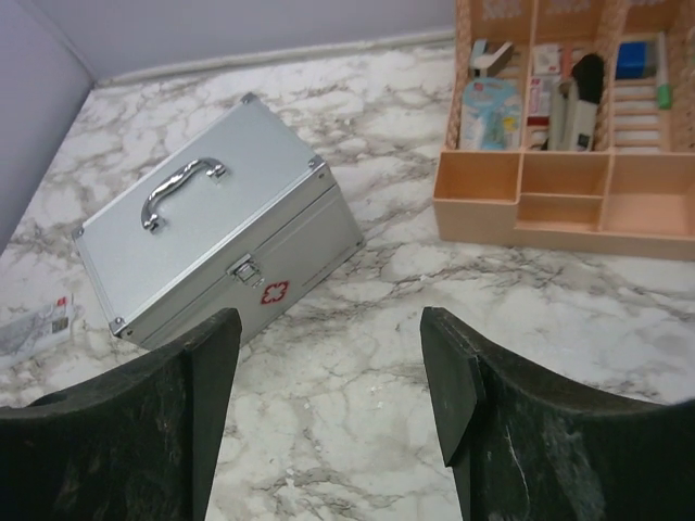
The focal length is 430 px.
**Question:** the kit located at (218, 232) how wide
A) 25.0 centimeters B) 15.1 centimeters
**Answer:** A

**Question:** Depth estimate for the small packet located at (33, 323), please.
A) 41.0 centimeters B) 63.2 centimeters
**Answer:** B

